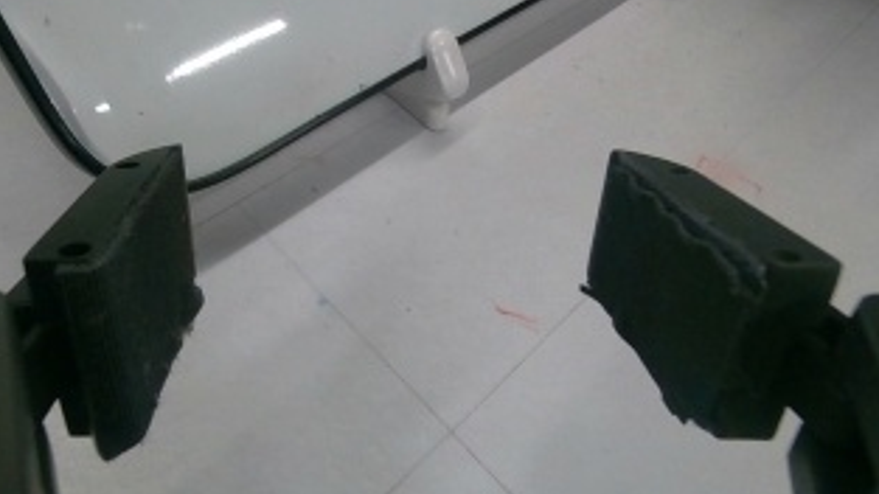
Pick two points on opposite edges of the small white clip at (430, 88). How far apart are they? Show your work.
Physical size ~ 2.8 cm
Edges: (413, 113), (459, 49)
Size in the image = sqrt((459 - 413)**2 + (113 - 49)**2) = 79 px
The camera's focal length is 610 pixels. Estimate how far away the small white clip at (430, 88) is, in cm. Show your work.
Depth = focal length * physical size / size in the image = 610 * 2.8 / 79 = 21.6 cm
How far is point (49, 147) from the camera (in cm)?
19.2
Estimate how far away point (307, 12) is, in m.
0.168
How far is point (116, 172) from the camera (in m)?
0.097
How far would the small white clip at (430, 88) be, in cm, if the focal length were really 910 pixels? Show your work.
Depth = focal length * physical size / size in the image = 910 * 2.8 / 79 = 32.3 cm
